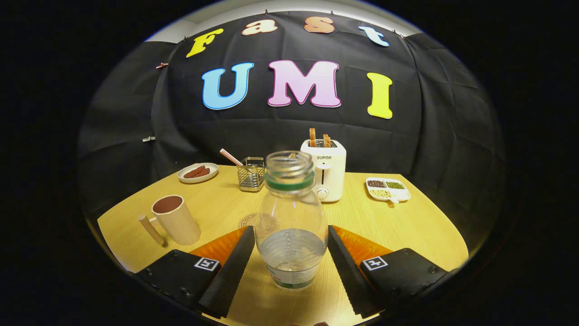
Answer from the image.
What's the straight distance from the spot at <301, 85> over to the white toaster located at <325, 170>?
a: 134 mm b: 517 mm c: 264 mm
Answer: b
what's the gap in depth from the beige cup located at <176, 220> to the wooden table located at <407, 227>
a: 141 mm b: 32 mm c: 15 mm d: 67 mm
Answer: d
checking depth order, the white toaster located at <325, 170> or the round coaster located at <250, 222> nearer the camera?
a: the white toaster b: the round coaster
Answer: b
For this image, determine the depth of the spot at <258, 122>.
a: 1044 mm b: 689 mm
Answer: b
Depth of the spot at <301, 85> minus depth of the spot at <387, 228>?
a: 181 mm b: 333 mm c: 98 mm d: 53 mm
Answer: b
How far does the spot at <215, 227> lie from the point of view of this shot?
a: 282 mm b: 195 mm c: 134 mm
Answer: a
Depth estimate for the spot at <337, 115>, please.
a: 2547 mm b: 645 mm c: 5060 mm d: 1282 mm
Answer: b
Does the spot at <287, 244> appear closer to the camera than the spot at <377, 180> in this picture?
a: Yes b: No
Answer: a
